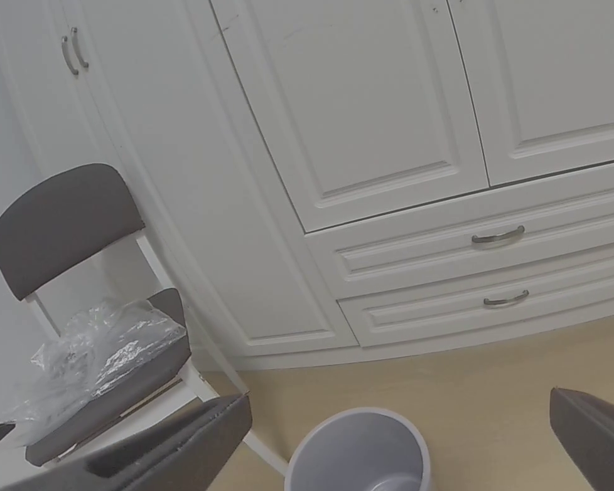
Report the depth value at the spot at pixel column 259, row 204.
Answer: approx. 72.1 cm
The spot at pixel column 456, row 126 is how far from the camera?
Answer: approx. 50.9 cm
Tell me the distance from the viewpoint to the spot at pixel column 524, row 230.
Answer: approx. 54.0 cm
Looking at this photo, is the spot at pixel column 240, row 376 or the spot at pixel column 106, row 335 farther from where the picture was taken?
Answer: the spot at pixel column 240, row 376
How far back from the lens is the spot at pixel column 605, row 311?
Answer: approx. 58.7 cm
